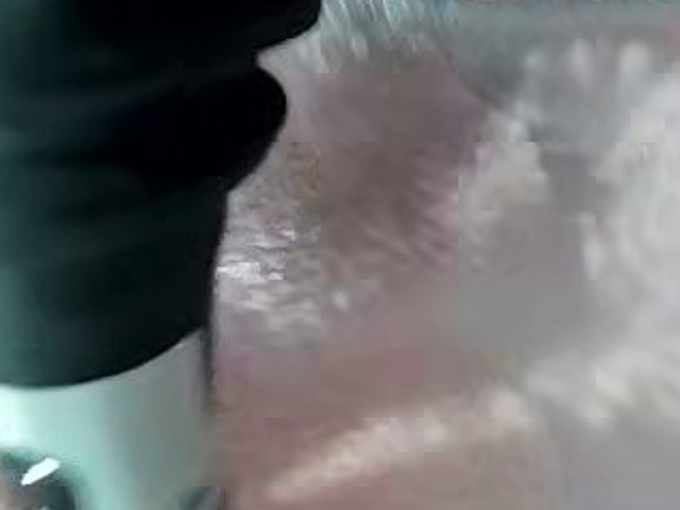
The distance between the lens and the spot at pixel (270, 437) is 13 cm.
The distance between the lens and the spot at pixel (622, 186) is 15 cm.
The distance between the lens and the spot at pixel (293, 425) is 13 cm.
The distance between the lens and the spot at pixel (72, 360) is 7 cm.
